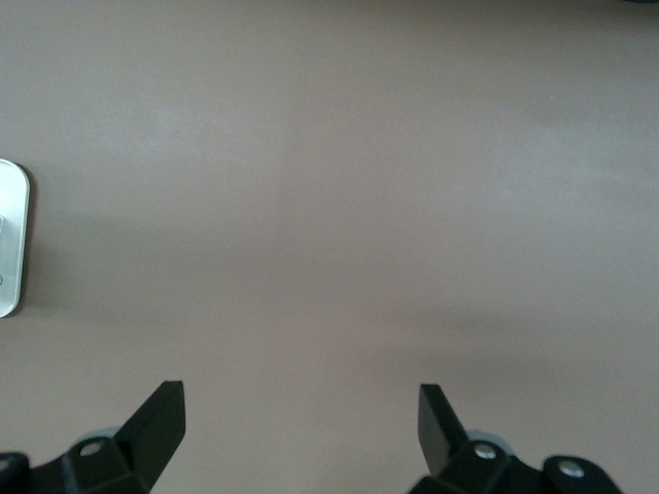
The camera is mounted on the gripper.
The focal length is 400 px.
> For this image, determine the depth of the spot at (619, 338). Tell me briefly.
Estimated at 23.1 in.
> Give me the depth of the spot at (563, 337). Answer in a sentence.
Its depth is about 23.0 in.
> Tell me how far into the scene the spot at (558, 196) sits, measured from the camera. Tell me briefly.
Approximately 22.2 in.
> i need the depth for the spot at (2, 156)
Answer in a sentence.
The spot at (2, 156) sits about 21.1 in away.
